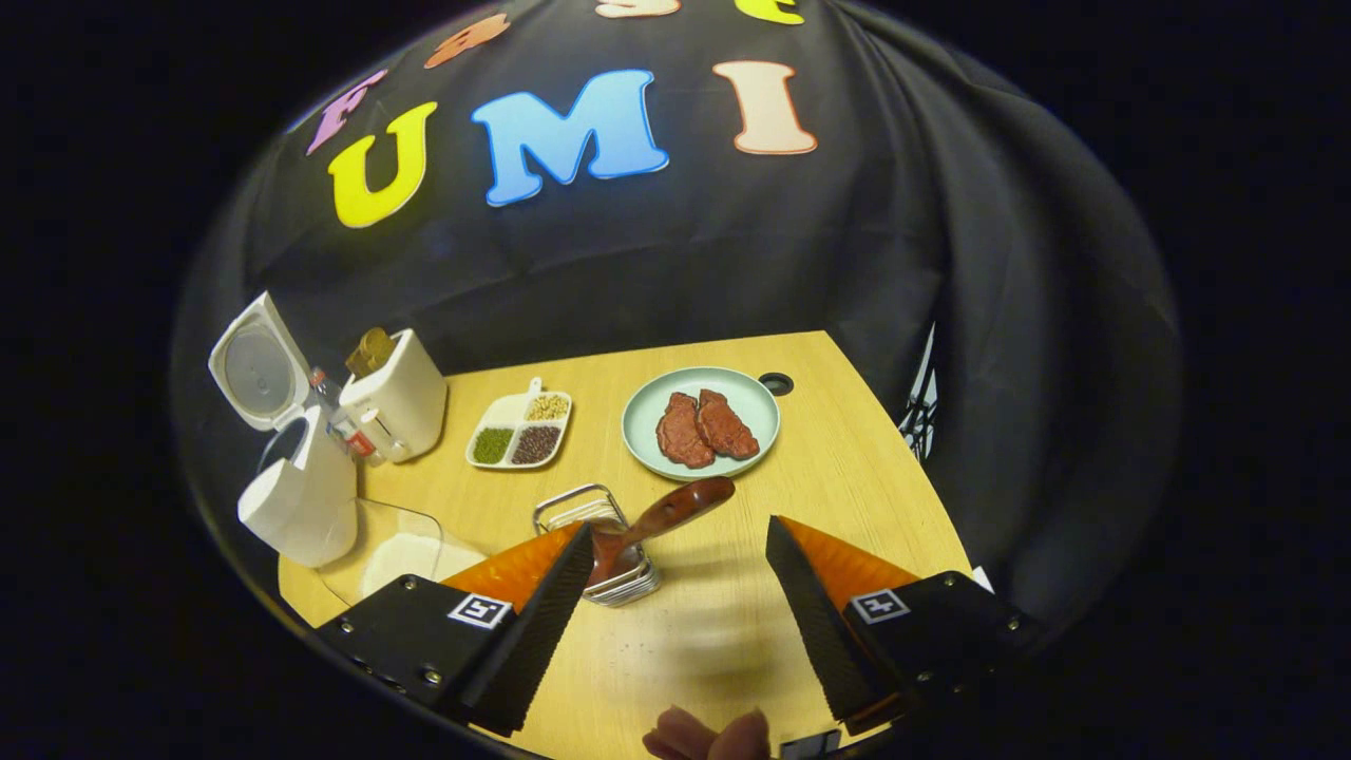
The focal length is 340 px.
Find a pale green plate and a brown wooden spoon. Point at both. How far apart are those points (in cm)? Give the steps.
Pale green plate: at (753, 402), depth ≈ 45.1 cm
Brown wooden spoon: at (612, 534), depth ≈ 21.7 cm
Offset in the image plane ≈ 17.5 cm
Depth offset = 45.1 - 21.7 = 23.4 cm
Straight-line distance = √(offset in the image plane² + depth offset²) = √(17.5² + 23.4²) = 29.2 cm
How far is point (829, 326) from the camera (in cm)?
64.7
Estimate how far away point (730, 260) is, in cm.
57.8
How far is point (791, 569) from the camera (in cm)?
11.0
